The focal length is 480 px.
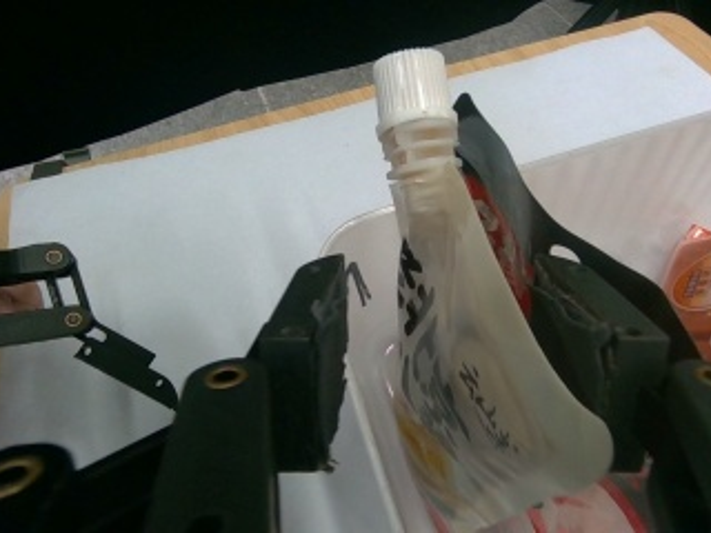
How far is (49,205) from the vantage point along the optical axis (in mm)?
333

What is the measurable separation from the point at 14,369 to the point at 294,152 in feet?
0.66

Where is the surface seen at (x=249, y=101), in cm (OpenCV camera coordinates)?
(-28.4, -45.2, 134.5)

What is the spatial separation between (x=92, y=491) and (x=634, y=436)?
76 mm

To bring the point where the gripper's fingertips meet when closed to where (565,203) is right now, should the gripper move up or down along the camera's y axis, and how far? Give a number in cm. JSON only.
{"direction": "up", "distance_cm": 3.5}

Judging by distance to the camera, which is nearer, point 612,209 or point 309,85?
point 612,209

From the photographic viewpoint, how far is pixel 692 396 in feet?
0.20

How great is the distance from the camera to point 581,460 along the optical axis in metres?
0.06

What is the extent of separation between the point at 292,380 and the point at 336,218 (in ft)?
0.75

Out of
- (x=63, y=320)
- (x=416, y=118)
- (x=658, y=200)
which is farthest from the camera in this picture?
(x=658, y=200)

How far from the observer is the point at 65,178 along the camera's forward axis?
0.34 metres

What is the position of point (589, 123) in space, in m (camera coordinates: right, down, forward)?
(0.167, -0.102, 0.328)

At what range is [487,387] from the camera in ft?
0.28

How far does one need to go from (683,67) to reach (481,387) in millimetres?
393

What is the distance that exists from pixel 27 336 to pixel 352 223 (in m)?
0.12

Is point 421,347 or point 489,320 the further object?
point 421,347

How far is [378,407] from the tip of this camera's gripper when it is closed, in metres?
0.14

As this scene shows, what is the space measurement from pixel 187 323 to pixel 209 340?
0.02 m

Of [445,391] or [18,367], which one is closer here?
[445,391]

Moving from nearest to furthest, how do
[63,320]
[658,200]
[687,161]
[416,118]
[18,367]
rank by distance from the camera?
[416,118] → [63,320] → [687,161] → [658,200] → [18,367]

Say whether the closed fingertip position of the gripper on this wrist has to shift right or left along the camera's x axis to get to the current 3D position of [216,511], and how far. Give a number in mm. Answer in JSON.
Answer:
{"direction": "left", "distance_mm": 33}

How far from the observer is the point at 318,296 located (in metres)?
0.09

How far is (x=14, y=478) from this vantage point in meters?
0.06

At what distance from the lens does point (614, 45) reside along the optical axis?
14.67 inches

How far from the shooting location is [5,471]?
2.38 inches

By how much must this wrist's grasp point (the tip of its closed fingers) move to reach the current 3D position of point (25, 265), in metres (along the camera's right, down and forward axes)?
(-0.133, -0.007, 0.066)

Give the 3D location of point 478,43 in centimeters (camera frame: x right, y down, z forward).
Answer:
(34.6, -62.5, 132.1)
